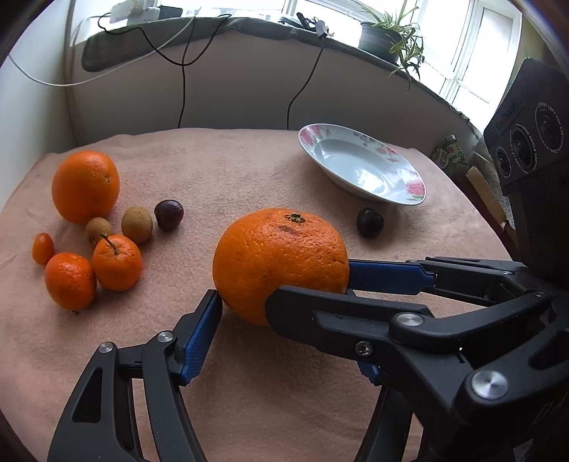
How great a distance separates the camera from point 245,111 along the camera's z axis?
1.302ft

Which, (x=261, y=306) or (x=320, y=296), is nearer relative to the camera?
(x=320, y=296)

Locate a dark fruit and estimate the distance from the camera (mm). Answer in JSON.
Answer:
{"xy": [169, 214], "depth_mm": 150}

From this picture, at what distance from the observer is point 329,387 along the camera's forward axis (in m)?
0.103

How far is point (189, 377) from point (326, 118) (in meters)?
0.553

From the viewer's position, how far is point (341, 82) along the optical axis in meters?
0.407

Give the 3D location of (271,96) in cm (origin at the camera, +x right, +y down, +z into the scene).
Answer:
(-1.9, -29.3, 38.8)

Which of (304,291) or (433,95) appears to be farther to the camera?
(433,95)

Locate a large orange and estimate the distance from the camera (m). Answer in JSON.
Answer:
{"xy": [281, 256], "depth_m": 0.090}

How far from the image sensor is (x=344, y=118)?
48.8 centimetres

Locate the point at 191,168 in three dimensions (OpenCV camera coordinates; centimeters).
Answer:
(-9.4, -7.1, 20.8)

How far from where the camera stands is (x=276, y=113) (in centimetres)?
42.4

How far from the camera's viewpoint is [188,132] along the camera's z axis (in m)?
0.260

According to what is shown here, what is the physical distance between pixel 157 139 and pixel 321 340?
0.971ft

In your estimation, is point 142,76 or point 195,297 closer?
point 195,297

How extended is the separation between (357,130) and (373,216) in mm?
458

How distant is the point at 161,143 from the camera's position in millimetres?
231

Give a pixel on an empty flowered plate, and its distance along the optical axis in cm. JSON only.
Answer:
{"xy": [356, 142], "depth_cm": 30.2}

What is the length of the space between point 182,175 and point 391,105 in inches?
23.63

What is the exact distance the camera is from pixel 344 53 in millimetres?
347

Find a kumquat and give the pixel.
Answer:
(43,249)
